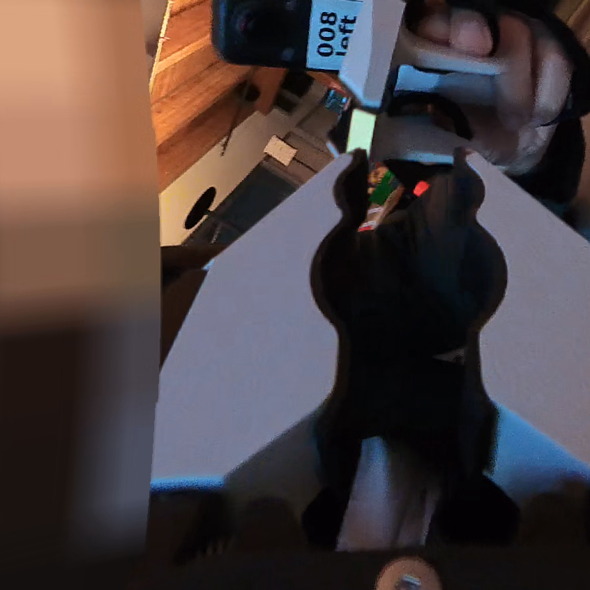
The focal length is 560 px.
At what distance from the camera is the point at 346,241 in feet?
0.345

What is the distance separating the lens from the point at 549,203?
1.079 feet

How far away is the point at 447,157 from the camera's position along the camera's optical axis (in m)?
0.207

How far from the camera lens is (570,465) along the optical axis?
63 millimetres

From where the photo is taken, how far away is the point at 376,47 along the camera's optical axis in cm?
16.7

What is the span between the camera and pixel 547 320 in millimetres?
79

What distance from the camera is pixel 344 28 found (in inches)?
11.25

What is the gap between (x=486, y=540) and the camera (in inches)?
10.63

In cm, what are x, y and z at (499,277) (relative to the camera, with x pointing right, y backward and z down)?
(3.4, -8.8, -0.3)

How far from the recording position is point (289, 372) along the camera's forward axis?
3.17 inches
